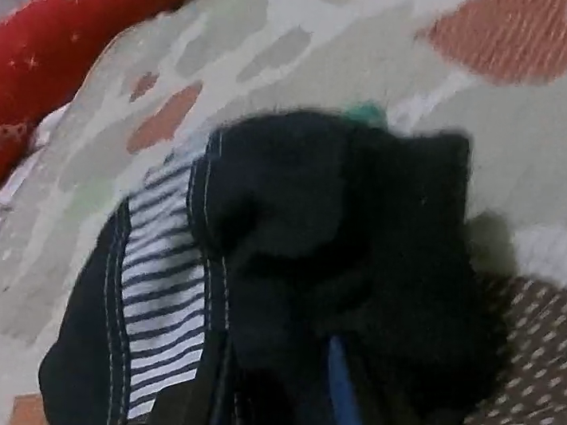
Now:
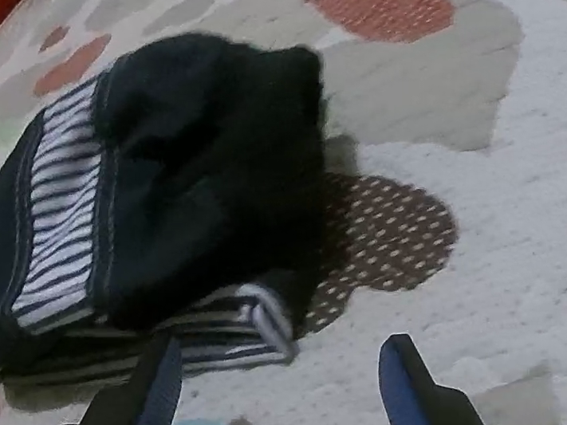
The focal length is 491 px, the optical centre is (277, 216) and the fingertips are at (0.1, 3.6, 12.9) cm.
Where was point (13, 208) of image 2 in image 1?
[104, 316]
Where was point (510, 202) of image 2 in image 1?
out of view
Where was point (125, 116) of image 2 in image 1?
[229, 223]
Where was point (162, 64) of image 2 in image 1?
[268, 154]
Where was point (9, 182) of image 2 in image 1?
[98, 282]
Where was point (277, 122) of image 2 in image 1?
[421, 230]
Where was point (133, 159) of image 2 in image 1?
[245, 279]
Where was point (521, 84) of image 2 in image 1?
out of view
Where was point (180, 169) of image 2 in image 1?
[306, 290]
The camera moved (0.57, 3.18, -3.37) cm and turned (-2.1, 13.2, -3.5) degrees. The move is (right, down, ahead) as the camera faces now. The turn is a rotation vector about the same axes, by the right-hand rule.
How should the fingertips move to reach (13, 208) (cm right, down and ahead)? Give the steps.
Match in image 1: (104, 316)
Lens distortion: too large to triangulate
Depth ≈ 18.3 cm
Right of the camera ≈ -10.9 cm
Down from the camera ≈ -0.3 cm
Offset = (right, down, depth) - fingertips = (-10.9, -0.3, 18.3) - (0.1, 3.6, 12.9) = (-11.0, -3.9, 5.4) cm
Between the fingers? no
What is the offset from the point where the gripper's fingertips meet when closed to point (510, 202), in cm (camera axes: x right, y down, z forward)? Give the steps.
Match in image 1: out of view, so can't triangulate
Depth ≈ 15.6 cm
Right of the camera ≈ 8.1 cm
Down from the camera ≈ -0.5 cm
Offset = (right, down, depth) - fingertips = (8.1, -0.5, 15.6) - (0.1, 3.6, 12.9) = (8.0, -4.1, 2.7) cm
Between the fingers? no
